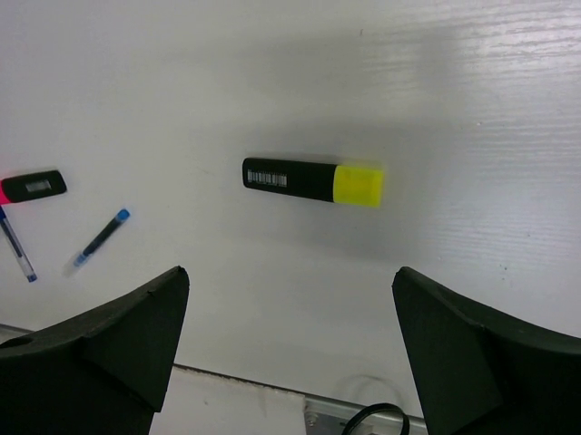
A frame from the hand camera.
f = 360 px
How wide is the yellow highlighter from the gripper's point of view?
About 2.4 centimetres
depth from camera for the yellow highlighter
About 24.9 centimetres
Quick question, how long is the yellow highlighter?
About 10.4 centimetres
